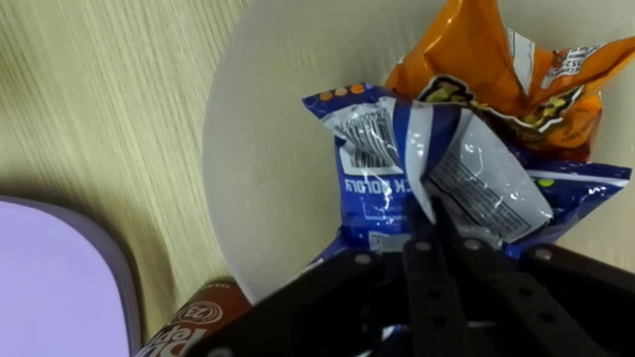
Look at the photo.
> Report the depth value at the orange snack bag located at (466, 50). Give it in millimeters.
168 millimeters
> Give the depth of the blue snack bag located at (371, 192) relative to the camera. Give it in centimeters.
15.4 centimeters
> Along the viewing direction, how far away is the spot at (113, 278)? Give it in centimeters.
27.2 centimeters
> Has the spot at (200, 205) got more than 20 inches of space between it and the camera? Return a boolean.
False
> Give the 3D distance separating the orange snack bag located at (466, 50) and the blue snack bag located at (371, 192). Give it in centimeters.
7.0 centimeters
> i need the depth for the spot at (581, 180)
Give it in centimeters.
14.8 centimeters
